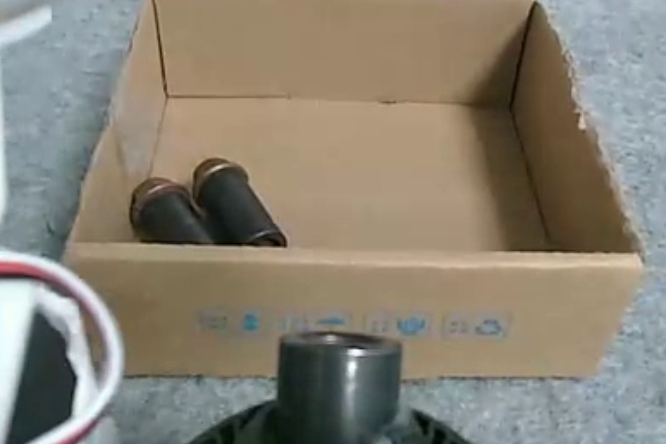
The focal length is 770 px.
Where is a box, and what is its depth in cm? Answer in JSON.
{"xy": [355, 315], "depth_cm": 21.1}
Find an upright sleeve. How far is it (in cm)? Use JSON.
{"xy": [339, 381], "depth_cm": 11.3}
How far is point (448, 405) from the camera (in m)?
0.231
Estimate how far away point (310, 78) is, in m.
0.322
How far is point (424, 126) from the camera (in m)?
0.324
